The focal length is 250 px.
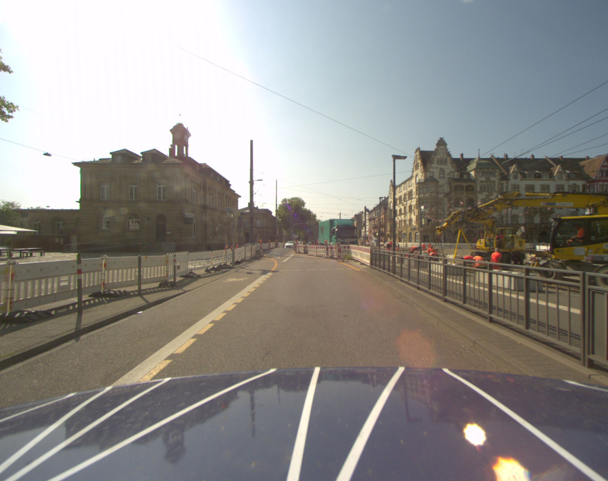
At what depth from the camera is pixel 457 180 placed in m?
54.1

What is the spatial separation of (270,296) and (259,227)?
71815 millimetres

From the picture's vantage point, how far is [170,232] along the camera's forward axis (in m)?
30.2

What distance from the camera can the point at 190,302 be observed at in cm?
725

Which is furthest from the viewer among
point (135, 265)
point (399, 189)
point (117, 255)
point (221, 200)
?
point (399, 189)

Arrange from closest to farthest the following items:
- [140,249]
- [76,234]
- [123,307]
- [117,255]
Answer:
[123,307]
[117,255]
[140,249]
[76,234]

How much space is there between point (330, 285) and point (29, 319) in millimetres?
7561

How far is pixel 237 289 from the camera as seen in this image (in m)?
8.87

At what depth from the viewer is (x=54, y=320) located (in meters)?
5.55

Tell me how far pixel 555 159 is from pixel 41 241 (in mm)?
101293

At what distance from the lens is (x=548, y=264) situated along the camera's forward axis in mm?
11306

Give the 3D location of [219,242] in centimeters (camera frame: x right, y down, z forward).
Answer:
(-1303, 28, 3981)

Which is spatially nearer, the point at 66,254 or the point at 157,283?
the point at 157,283

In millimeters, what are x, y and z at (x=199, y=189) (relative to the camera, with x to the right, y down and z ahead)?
(-13931, -6772, 34507)

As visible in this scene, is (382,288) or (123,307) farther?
(382,288)

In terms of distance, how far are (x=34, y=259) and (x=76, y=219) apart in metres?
17.4

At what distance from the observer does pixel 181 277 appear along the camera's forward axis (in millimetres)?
10691

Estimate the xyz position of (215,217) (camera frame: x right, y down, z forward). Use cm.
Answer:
(-1305, -334, 3797)

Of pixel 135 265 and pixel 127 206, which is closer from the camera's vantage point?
pixel 135 265

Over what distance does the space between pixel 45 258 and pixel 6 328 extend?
1029 inches

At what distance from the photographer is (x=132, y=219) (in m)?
30.9

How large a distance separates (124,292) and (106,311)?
8.24 feet

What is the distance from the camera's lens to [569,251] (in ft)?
32.5
